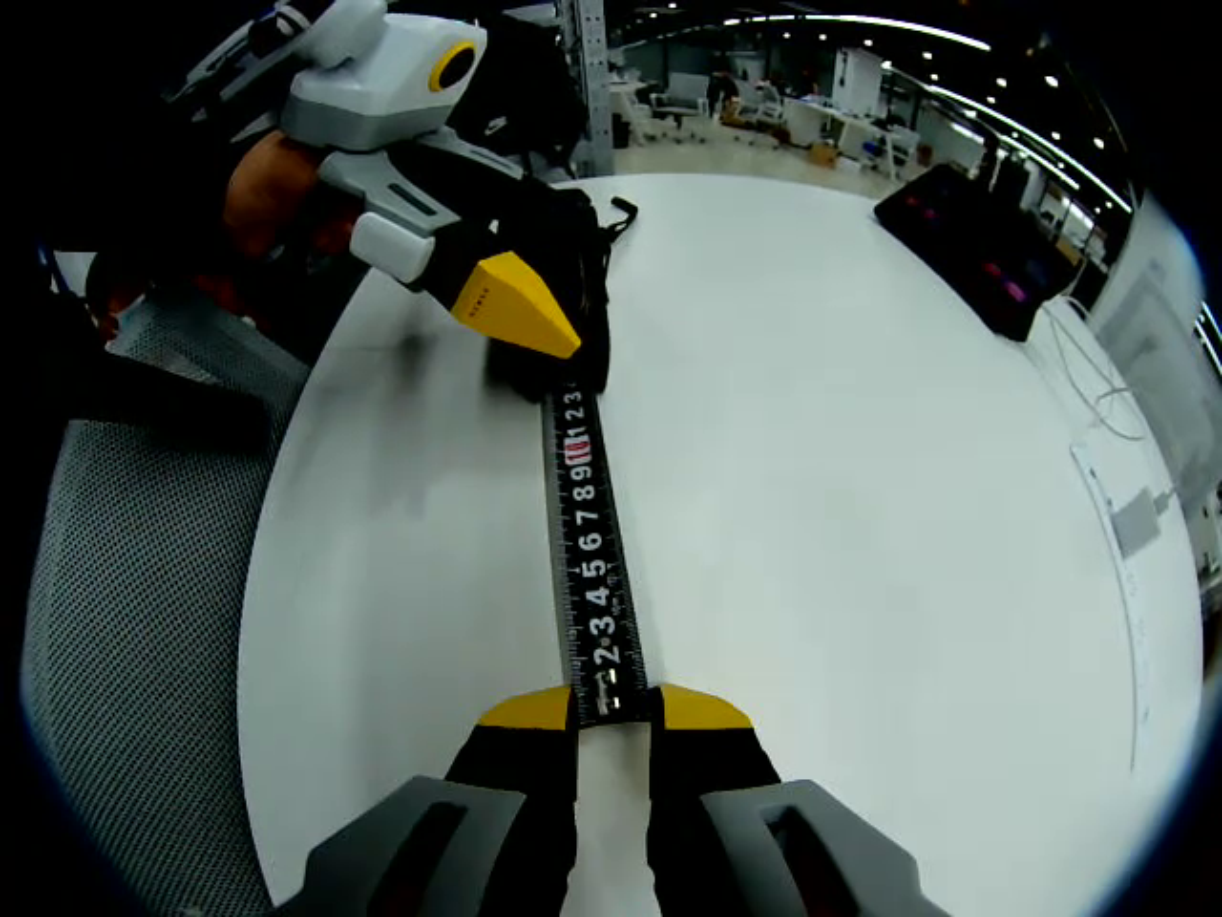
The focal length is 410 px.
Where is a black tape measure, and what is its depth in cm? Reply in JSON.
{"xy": [600, 639], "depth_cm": 11.3}
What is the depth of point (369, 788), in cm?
10.8
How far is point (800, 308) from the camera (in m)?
0.22
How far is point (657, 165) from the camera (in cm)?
218.5
